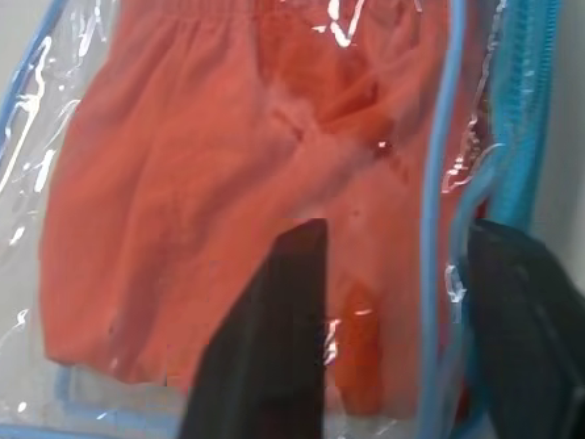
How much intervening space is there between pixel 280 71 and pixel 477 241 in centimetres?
9.3

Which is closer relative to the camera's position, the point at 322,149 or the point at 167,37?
the point at 322,149

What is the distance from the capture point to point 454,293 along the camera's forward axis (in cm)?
9.5

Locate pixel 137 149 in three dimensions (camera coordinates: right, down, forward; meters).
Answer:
(-0.054, -0.025, 0.185)

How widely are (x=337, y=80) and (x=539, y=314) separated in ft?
0.306

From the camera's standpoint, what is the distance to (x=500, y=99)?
119 millimetres

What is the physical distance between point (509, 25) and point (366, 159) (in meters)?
0.049

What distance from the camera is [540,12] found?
5.00 inches

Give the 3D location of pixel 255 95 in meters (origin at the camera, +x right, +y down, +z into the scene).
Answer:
(-0.011, -0.038, 0.159)

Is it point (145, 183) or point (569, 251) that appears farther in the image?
point (145, 183)

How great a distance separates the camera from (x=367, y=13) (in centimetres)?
14.1

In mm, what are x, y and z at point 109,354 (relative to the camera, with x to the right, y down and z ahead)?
(-56, 41, 164)

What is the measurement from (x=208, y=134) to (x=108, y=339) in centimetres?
7.1

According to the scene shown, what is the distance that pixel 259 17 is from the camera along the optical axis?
6.47 inches

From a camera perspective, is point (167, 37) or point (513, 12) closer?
point (513, 12)

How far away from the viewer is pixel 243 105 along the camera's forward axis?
0.161 metres

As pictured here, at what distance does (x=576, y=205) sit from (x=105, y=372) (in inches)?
5.67

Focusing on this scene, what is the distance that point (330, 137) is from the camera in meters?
0.138

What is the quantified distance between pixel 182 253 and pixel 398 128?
7.7cm

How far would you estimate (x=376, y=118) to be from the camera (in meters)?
0.130

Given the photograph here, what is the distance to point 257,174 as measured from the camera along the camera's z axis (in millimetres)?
152
